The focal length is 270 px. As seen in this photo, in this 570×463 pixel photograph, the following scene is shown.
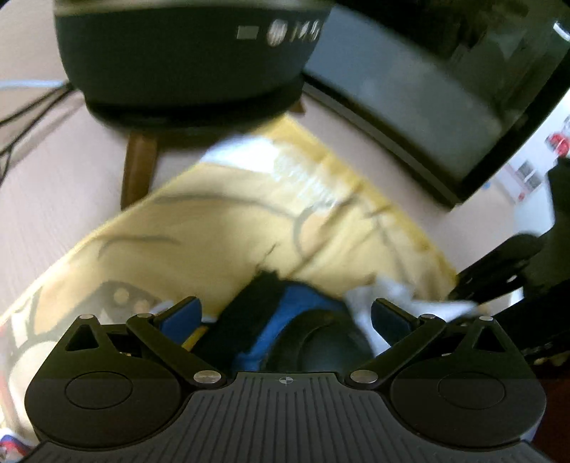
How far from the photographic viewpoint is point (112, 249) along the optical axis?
0.146m

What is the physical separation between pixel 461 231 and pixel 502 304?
0.347ft

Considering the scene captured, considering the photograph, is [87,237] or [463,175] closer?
[87,237]

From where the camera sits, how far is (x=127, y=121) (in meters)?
0.135

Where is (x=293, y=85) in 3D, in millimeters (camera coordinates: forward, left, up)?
(196, -7, 123)

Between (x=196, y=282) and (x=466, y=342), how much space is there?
0.144 meters

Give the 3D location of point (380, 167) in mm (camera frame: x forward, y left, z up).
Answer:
(267, -101, 71)

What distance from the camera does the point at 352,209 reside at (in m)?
0.221

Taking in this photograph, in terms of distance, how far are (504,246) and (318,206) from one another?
0.536ft

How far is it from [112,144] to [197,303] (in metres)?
0.182

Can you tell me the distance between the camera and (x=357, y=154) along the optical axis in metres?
0.268

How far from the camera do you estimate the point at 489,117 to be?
18.2cm

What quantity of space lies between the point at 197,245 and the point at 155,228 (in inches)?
1.28

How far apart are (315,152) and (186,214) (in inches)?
5.30

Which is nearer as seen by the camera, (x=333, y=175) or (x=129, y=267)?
(x=129, y=267)

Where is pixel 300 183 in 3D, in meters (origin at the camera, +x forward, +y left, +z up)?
(0.220, -0.012, 0.042)

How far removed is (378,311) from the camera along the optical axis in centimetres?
12.1

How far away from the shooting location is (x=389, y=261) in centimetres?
20.3

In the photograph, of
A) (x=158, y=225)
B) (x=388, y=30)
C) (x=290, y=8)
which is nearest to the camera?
(x=290, y=8)

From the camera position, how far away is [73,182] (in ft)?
0.554

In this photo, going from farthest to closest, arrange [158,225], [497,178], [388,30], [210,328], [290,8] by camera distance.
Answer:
[497,178], [388,30], [158,225], [210,328], [290,8]

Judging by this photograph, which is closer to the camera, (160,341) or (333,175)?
(160,341)

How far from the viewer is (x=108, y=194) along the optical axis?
0.173 m
